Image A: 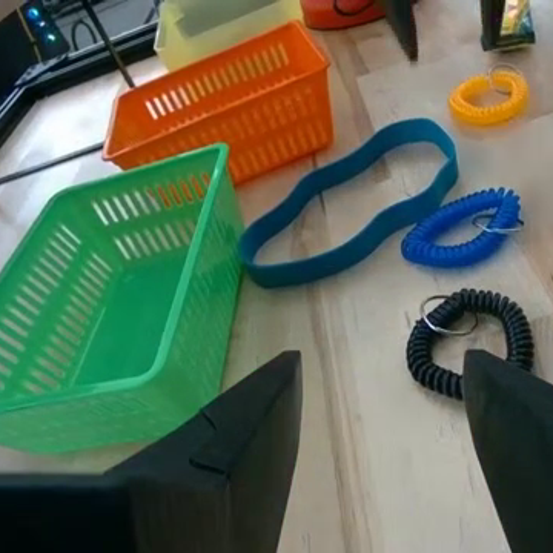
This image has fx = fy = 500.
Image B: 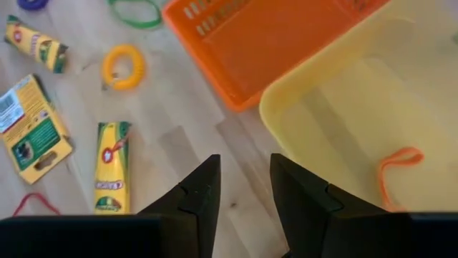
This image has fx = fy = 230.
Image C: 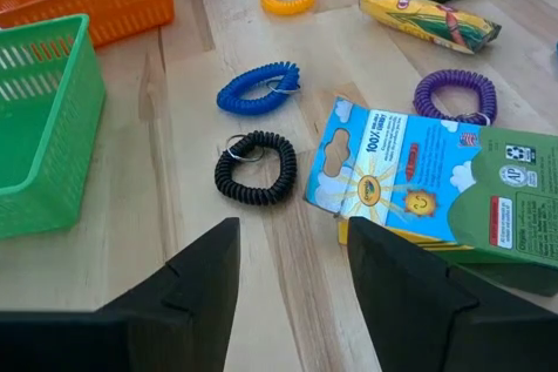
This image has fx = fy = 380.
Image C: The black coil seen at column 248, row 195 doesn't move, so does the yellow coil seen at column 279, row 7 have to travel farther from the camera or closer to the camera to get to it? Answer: closer
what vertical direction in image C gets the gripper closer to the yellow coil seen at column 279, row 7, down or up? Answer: up
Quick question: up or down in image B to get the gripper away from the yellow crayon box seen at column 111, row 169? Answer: up
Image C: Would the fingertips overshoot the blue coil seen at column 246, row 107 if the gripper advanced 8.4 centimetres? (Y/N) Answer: N
